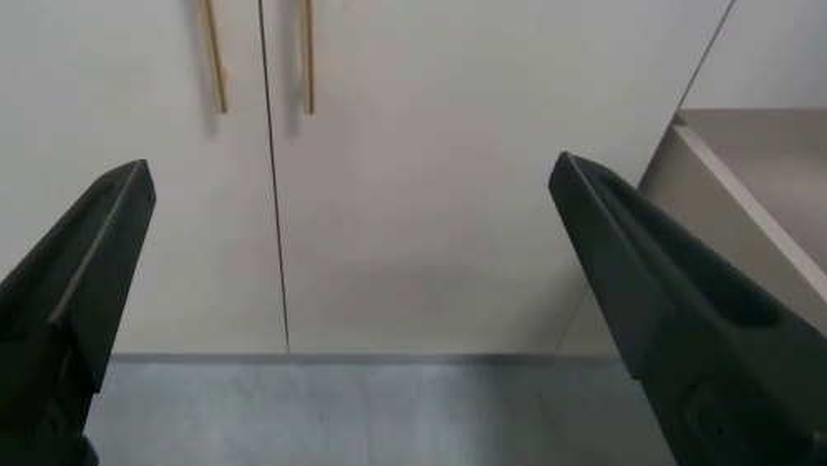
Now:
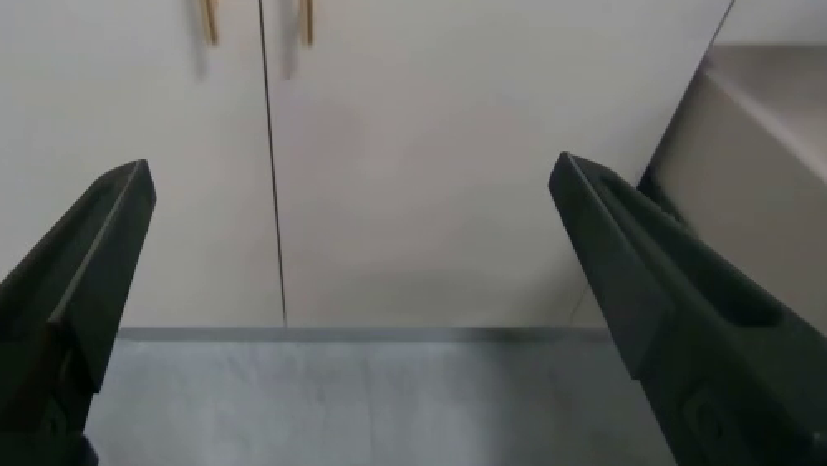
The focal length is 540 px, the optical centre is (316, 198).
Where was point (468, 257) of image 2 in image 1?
[460, 292]
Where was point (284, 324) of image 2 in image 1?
[286, 346]
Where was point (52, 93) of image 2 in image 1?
[73, 149]
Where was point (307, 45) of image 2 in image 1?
[308, 113]
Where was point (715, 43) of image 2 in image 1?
[683, 106]
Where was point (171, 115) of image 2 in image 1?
[183, 169]
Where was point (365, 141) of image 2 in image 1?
[363, 192]
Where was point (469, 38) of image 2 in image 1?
[458, 105]
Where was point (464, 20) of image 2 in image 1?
[454, 89]
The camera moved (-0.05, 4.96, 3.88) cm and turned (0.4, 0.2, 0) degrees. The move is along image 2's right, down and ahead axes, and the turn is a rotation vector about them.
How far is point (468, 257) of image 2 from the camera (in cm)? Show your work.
Same point in image 1: (460, 292)
Lens distortion: small
Corrected for the turn = (460, 292) rotated by (-0.4, -0.2, 0) degrees = (458, 296)
Shift in y = 296 - 257 = 39 px
Pixels from centre = 296 - 198 = 98 px
Depth = (focal length × move down - pixels from centre × move ahead) / shift = (540 × 4.96 - 98 × 3.88) / 39 = (2678.4 - 380.24) / 39 = 2298.16 / 39 = 58.9 cm
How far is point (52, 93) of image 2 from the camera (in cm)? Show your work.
Same point in image 1: (73, 149)
Lens distortion: small
Corrected for the turn = (73, 149) rotated by (-0.4, -0.2, 0) degrees = (71, 153)
Shift in y = 153 - 93 = 60 px
Pixels from centre = 153 - 198 = -45 px
Depth = (focal length × move down - pixels from centre × move ahead) / shift = (540 × 4.96 - (-45) × 3.88) / 60 = (2678.4 - (-174.6)) / 60 = 2853 / 60 = 47.5 cm
